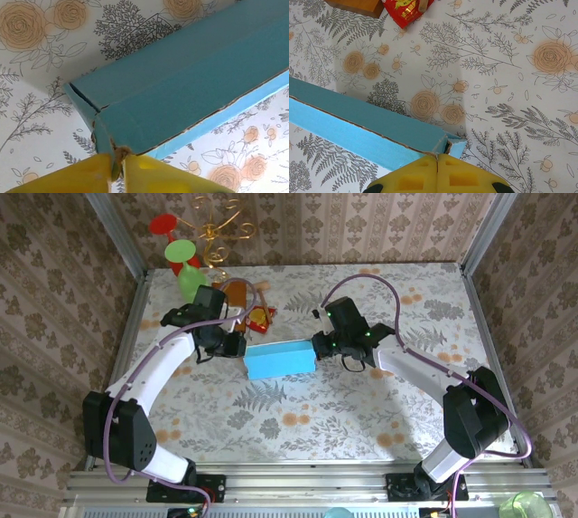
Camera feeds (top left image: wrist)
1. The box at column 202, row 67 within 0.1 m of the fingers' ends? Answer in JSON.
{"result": true}
